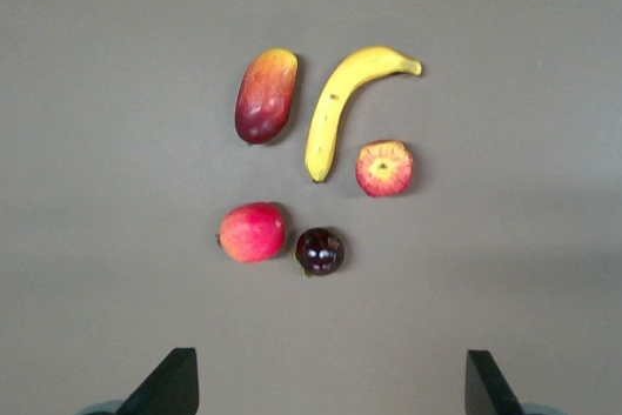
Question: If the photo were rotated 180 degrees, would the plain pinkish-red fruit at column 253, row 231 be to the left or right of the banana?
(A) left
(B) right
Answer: B

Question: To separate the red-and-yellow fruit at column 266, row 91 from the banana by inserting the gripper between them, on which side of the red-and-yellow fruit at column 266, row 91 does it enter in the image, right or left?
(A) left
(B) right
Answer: B

